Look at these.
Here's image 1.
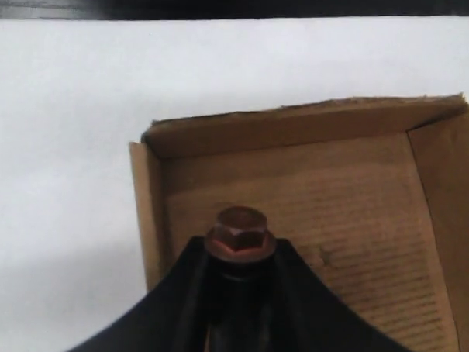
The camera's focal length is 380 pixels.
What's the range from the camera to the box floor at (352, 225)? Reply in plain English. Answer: Estimated at 19.7 cm.
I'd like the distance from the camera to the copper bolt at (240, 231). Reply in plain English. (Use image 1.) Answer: Its depth is about 10.2 cm.
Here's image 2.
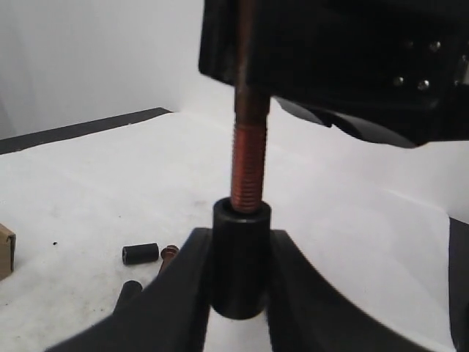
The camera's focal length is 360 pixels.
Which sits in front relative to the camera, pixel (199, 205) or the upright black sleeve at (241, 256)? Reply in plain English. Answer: The upright black sleeve at (241, 256), I think.
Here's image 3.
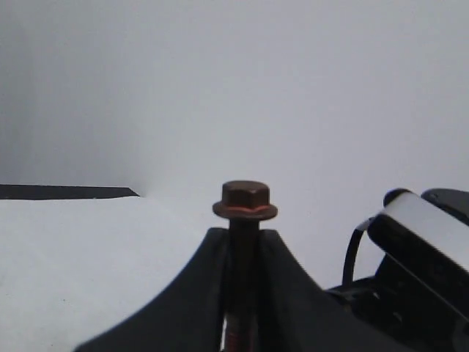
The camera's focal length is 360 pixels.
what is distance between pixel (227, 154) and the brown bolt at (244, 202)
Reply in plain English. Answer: Close to 67.8 cm.
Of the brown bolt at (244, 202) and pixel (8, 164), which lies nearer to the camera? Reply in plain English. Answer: The closer one is the brown bolt at (244, 202).
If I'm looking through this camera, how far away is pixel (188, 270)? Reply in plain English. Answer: It's about 8.9 cm away.
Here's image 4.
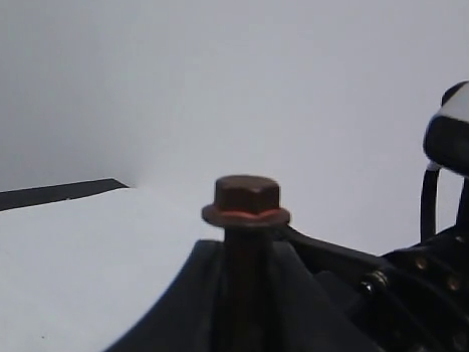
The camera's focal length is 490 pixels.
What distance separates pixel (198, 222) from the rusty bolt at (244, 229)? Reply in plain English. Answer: It's about 68.8 cm.
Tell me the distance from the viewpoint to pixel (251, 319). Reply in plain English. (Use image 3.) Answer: I'd estimate 11.5 cm.
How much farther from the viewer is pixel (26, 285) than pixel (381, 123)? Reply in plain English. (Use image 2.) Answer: The gap is 21.5 cm.
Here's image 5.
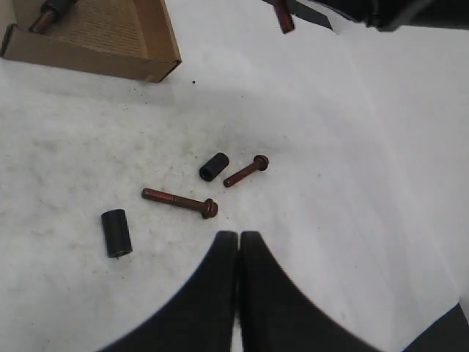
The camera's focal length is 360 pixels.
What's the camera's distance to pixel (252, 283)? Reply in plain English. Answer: Around 8.4 cm.
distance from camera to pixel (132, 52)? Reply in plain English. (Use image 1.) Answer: 18.4 cm or so.
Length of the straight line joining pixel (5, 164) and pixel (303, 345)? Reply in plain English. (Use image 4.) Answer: Around 105.4 cm, point to point.
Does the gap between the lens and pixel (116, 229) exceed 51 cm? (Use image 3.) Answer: yes
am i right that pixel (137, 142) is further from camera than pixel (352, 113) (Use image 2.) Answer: yes
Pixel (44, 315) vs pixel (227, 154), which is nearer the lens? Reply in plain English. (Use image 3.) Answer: Pixel (44, 315) is closer to the camera.
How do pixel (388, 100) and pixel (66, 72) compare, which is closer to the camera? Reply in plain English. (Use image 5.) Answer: Pixel (66, 72) is nearer the lens.
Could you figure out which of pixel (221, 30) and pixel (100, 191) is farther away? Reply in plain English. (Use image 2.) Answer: Pixel (100, 191), it's more distant.
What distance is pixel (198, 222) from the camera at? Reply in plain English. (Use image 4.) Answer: Pixel (198, 222) sits about 79.0 cm away.
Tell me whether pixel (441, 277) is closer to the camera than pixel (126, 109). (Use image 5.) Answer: no
